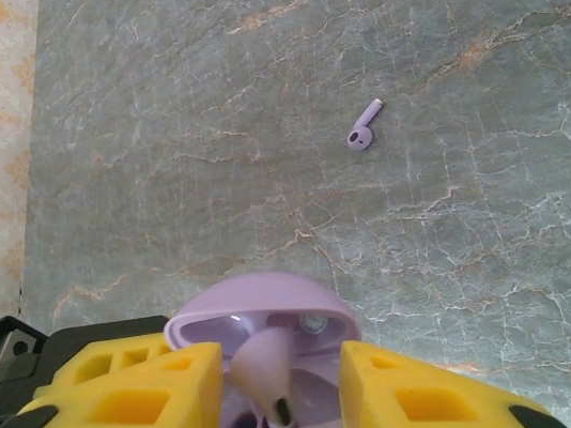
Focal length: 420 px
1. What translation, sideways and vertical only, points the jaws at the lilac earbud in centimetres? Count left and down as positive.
(+0.4, +0.4)
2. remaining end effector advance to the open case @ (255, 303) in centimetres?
0.8
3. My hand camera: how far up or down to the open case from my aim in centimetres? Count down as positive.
-1.0
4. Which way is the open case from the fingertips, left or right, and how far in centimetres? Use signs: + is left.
+0.6
